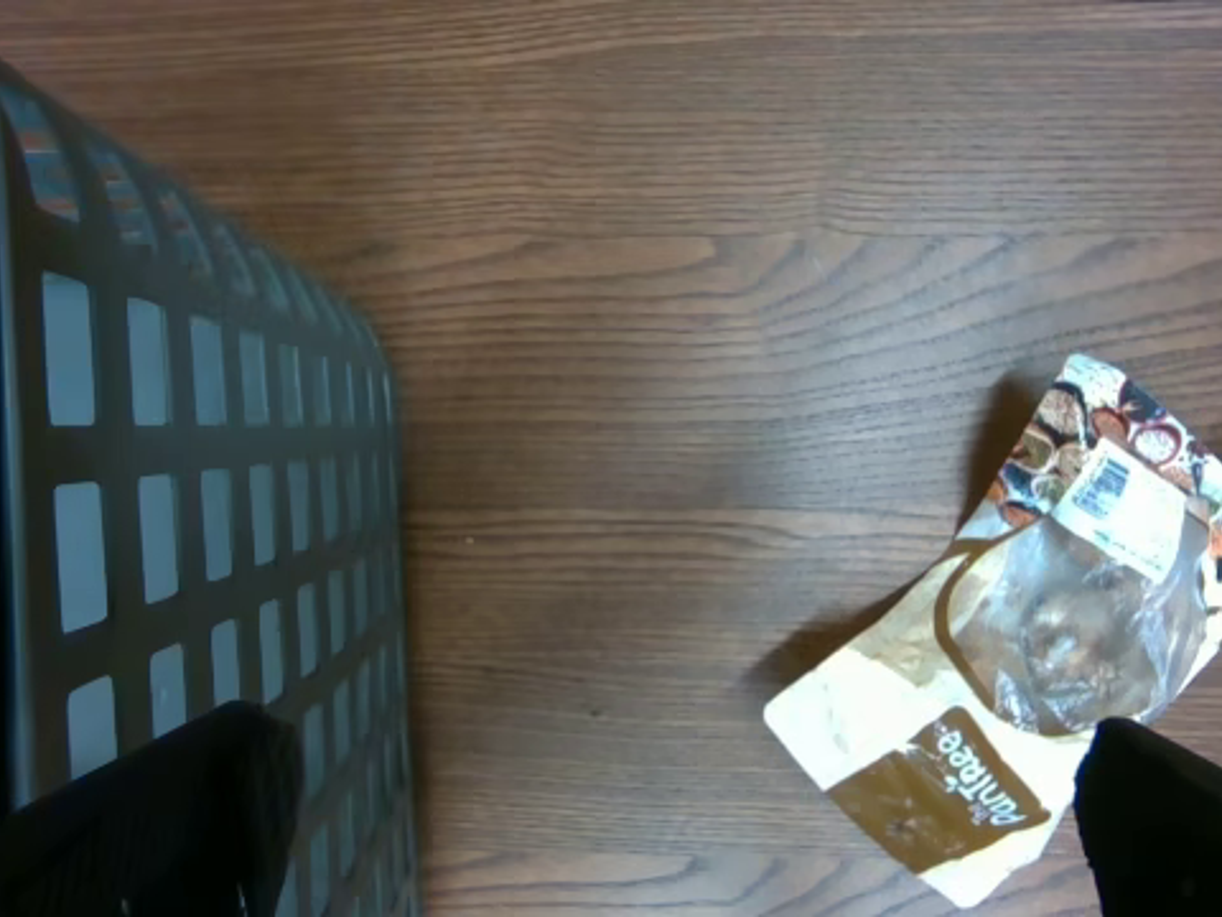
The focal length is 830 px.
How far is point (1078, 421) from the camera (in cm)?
31.9
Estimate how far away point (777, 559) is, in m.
0.376
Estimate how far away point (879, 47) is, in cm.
36.4
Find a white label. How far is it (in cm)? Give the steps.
Pixel: (1121, 508)
Opposite edges: (1077, 478), (1178, 543)
Size in the image = sqrt((1178 - 1077)^2 + (543 - 478)^2) = 120 px
Actual size: about 4.8 cm
Depth = focal length * actual size / size in the image = 830 * 4.8 / 120 = 33.2 cm
